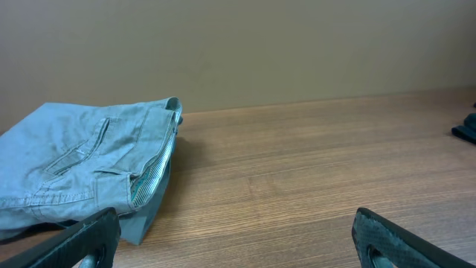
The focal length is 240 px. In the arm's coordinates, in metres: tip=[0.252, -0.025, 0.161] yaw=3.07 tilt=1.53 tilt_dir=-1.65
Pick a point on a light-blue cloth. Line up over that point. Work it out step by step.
Light-blue cloth: at (85, 153)
Going straight down, the gripper lands: below the picture
Offset right in the picture ≈ -0.220 m
Offset up in the picture ≈ 0.217 m
Picture right, in the arm's axes = (cos(yaw), sin(yaw)) = (cos(3.07), sin(3.07)) = (-0.997, 0.072)
Picture up, in the arm's axes = (-sin(yaw), cos(yaw)) = (-0.072, -0.997)
Move = offset right × picture right + offset up × picture up = -0.220 × (-0.997, 0.072) + 0.217 × (-0.072, -0.997) = (0.204, -0.232) m
Target = tip + move = (0.252, -0.025) + (0.204, -0.232) = (0.456, -0.257) m
Length of the move = √(0.204² + (-0.232)²) = 0.309 m
Lined up before moving (within 0.02 m)? 0.309 ≥ 0.02, so no
